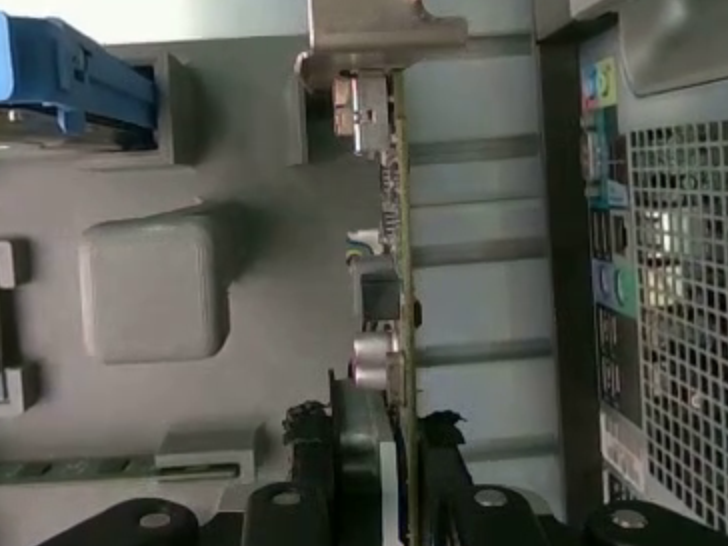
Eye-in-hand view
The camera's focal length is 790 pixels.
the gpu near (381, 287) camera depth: 0.160 meters.
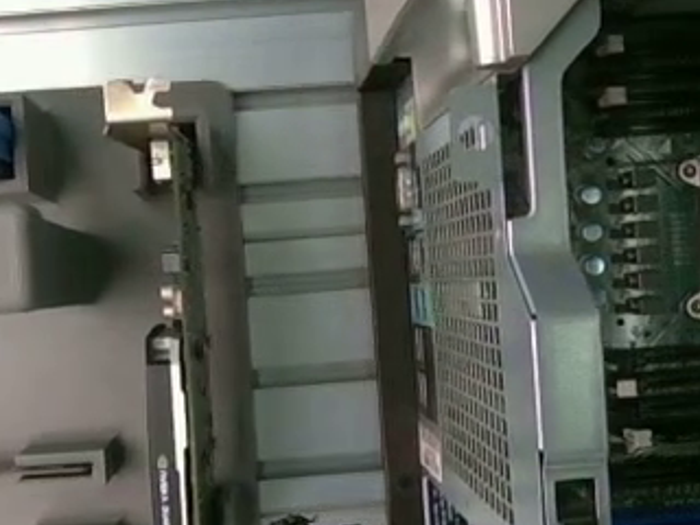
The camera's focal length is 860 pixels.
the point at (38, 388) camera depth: 0.353 meters.
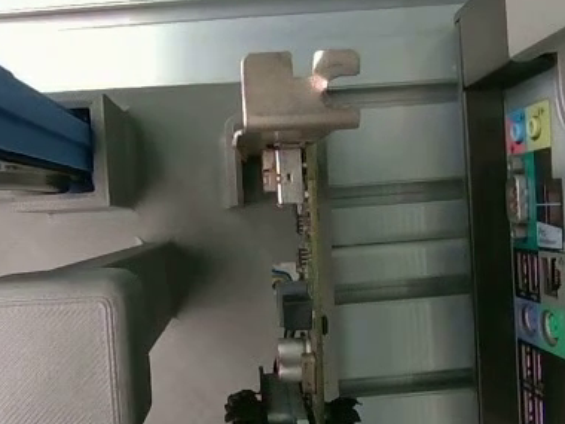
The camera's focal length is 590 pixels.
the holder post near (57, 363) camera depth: 0.092 meters.
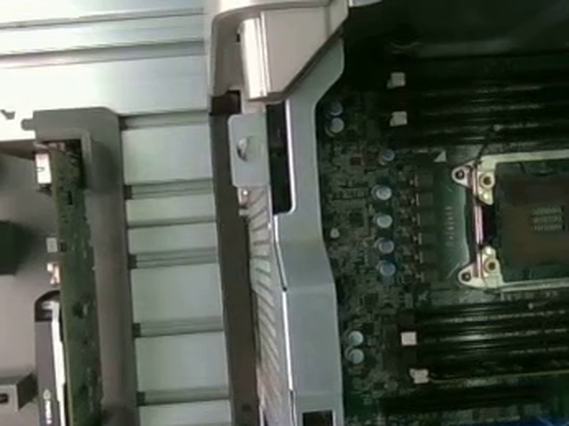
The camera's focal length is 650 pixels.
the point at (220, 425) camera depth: 0.363 meters.
